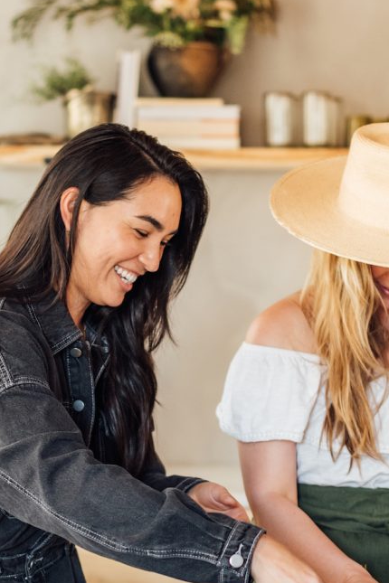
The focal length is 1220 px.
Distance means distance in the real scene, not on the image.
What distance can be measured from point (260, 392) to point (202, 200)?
364mm

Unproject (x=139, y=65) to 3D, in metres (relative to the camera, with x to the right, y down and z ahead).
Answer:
(-0.16, -0.68, 3.68)

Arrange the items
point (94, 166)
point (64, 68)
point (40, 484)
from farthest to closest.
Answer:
1. point (64, 68)
2. point (94, 166)
3. point (40, 484)

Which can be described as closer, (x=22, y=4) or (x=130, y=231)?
(x=130, y=231)

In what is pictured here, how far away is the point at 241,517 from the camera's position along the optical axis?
2.03 metres

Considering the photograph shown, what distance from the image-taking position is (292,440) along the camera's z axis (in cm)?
220

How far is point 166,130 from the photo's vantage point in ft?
11.7

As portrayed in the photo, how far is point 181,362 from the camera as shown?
12.7ft

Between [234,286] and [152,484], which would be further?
[234,286]

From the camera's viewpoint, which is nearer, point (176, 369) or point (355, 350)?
point (355, 350)

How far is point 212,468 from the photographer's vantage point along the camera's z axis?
3.78 meters

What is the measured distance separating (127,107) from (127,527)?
7.34 feet

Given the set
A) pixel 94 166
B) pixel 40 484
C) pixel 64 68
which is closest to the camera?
pixel 40 484

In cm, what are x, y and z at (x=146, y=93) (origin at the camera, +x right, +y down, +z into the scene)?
(-15, -61, 378)

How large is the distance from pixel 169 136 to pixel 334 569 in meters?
1.79

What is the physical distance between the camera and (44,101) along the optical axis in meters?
3.81

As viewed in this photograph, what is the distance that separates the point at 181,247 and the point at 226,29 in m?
1.64

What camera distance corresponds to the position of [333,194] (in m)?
2.39

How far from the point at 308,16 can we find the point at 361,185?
69.3 inches

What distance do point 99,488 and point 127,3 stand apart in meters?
2.34

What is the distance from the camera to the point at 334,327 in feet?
7.31

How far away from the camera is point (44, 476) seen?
5.21ft

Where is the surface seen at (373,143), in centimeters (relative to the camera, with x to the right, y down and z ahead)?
(32, -27, 222)
